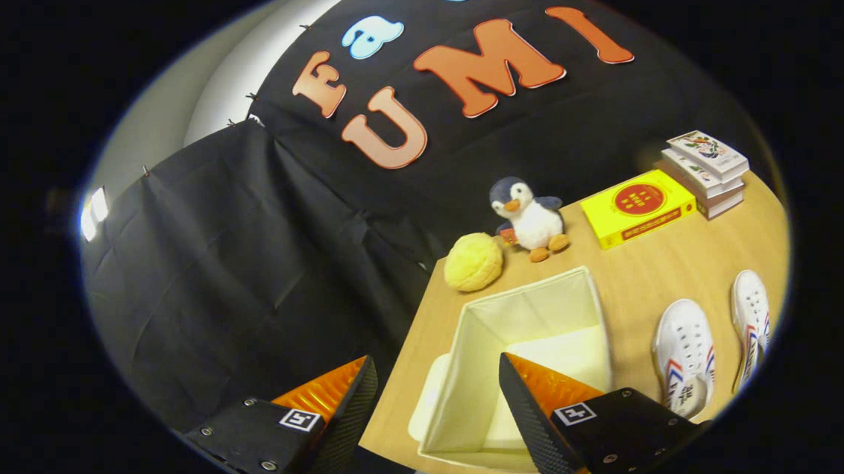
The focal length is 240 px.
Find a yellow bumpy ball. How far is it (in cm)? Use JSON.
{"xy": [473, 261], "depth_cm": 57.6}
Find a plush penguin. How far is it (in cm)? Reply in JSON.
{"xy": [530, 211], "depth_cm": 51.6}
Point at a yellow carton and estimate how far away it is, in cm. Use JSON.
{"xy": [639, 217], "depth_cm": 36.4}
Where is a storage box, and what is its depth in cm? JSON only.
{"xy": [536, 321], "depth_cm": 34.2}
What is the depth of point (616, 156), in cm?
50.9
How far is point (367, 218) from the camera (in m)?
1.037
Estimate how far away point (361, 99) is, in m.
0.645
